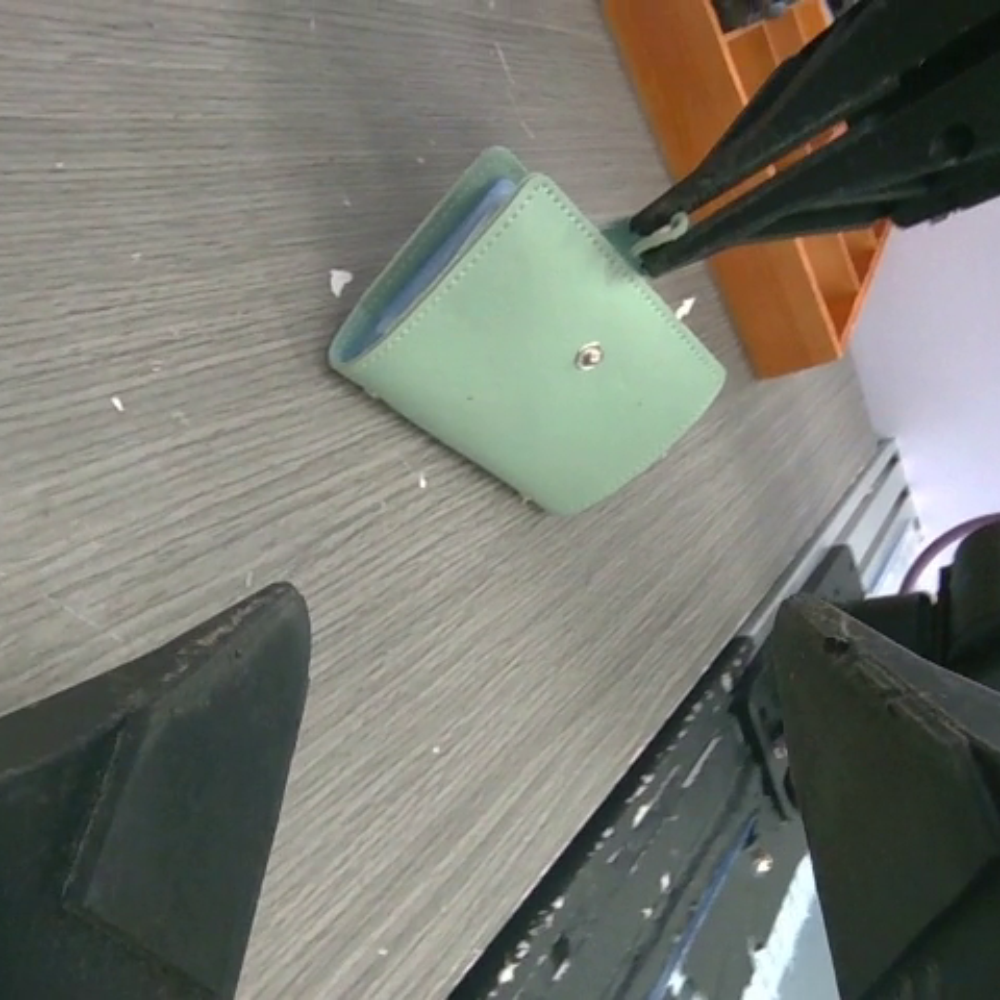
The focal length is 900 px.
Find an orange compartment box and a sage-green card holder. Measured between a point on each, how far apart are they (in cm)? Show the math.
Orange compartment box: pixel (790, 282), depth ≈ 47.4 cm
Sage-green card holder: pixel (513, 338), depth ≈ 24.8 cm
Gap in the image plane ≈ 15.4 cm
Depth gap = 47.4 − 24.8 = 22.6 cm
Distance = √(gap in the image plane² + depth gap²) = √(15.4² + 22.6²) = 27.3 cm
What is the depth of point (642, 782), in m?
0.339
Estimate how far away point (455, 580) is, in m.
0.275
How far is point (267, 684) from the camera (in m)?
0.129
